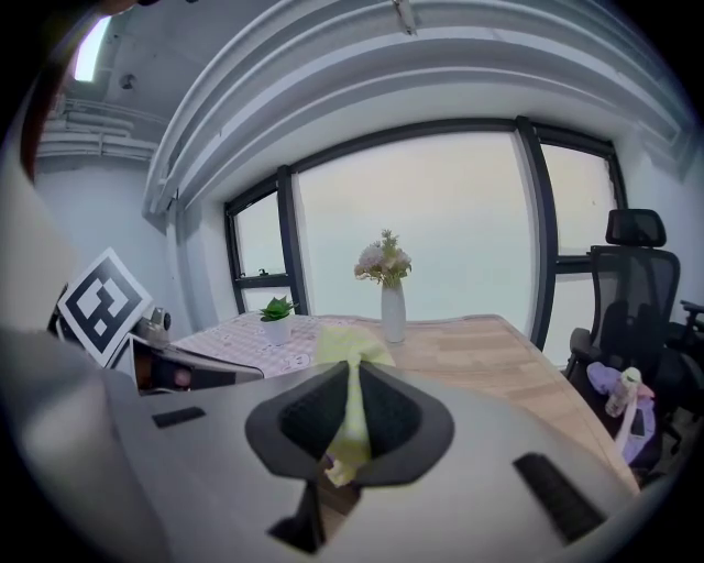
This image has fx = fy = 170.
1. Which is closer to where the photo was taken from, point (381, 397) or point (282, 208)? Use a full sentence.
Of point (381, 397) and point (282, 208), the lower depth value goes to point (381, 397).
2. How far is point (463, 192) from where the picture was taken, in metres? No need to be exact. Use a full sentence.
From the viewpoint of this photo, point (463, 192) is 0.80 m away.
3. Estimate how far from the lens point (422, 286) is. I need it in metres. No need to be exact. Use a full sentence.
The camera is separated from point (422, 286) by 0.99 m.
